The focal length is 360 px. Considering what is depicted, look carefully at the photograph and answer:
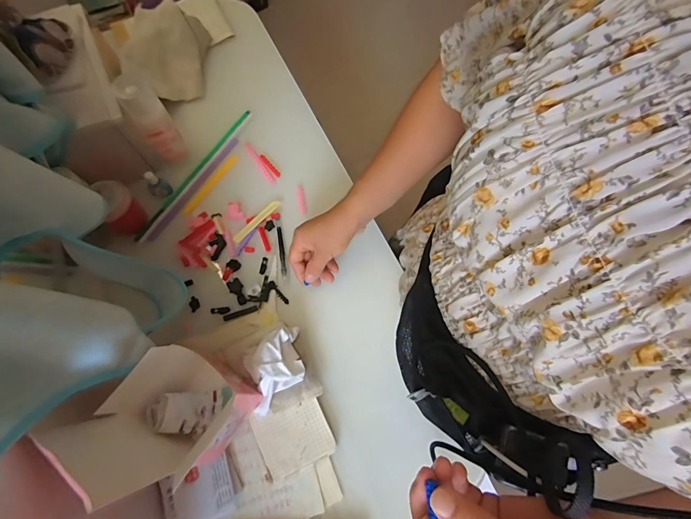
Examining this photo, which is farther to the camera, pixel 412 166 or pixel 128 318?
pixel 412 166

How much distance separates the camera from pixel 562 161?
0.18 m

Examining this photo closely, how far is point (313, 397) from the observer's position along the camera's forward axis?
45.2 centimetres

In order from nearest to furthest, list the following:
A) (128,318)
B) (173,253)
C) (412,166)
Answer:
(128,318), (412,166), (173,253)

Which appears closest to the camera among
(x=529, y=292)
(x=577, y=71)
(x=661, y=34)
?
(x=661, y=34)

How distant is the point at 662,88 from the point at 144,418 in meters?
0.51

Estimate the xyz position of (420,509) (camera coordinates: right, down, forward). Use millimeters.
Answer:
(49, 162, 230)

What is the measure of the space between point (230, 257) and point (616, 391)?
472 mm

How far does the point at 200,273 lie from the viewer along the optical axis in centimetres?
52.2

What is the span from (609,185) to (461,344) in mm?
186

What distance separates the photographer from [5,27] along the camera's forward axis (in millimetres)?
435

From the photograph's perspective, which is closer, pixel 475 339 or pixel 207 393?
pixel 475 339

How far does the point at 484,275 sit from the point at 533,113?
0.09 meters

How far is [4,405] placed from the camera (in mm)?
232

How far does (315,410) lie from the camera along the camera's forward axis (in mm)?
453

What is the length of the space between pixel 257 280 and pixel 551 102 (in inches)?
16.78

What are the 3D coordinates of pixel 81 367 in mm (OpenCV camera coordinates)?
(-233, 95, 314)

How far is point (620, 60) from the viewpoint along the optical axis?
160 millimetres

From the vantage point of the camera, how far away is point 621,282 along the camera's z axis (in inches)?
6.68

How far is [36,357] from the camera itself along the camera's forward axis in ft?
0.83

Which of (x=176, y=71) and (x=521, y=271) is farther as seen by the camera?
(x=176, y=71)

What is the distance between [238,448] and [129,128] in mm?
452

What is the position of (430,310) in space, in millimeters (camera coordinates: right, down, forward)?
(80, 48, 336)
